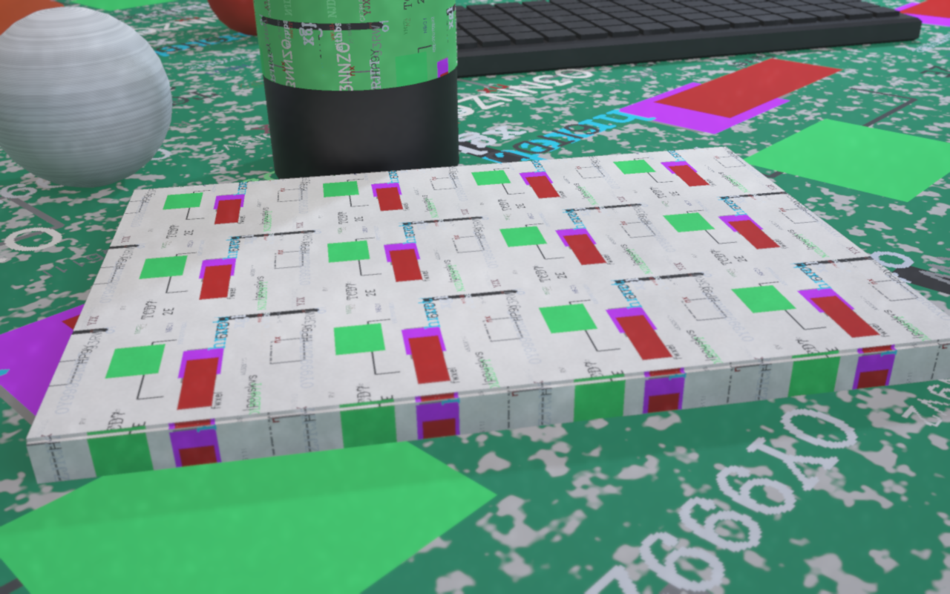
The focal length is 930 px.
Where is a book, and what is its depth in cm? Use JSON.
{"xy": [463, 309], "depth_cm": 24.3}
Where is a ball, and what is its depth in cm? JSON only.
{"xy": [81, 97], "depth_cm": 32.2}
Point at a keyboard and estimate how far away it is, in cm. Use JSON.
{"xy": [660, 31], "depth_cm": 52.9}
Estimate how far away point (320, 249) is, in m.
0.279
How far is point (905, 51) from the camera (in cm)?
54.2
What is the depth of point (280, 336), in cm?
23.2
